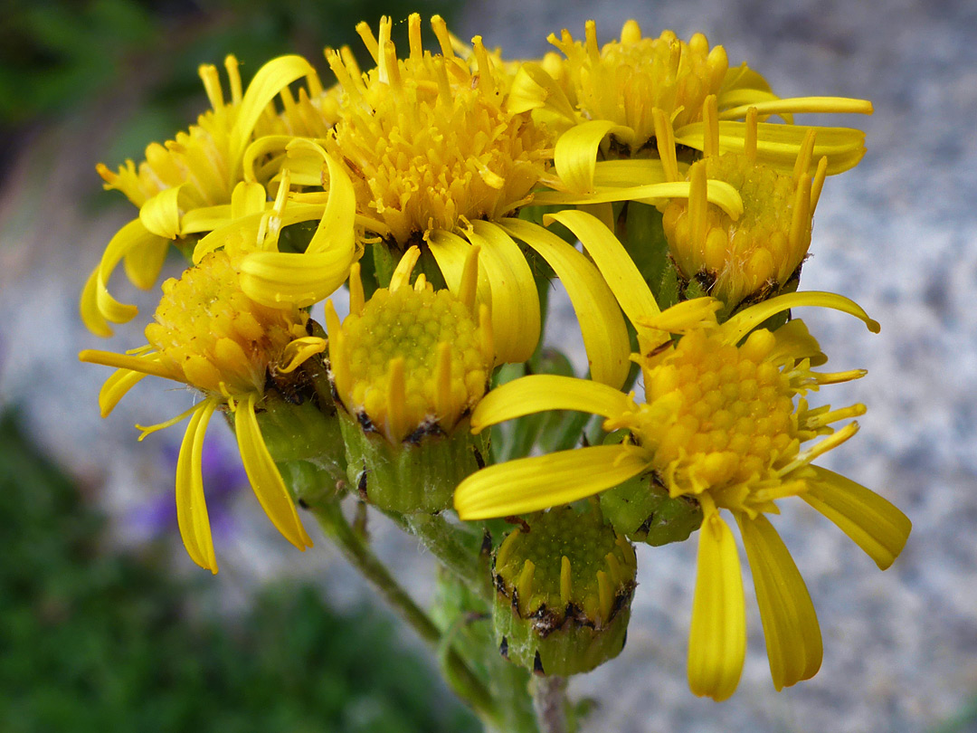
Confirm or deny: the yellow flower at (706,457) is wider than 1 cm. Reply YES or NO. YES
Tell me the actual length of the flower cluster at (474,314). ~4.0 cm
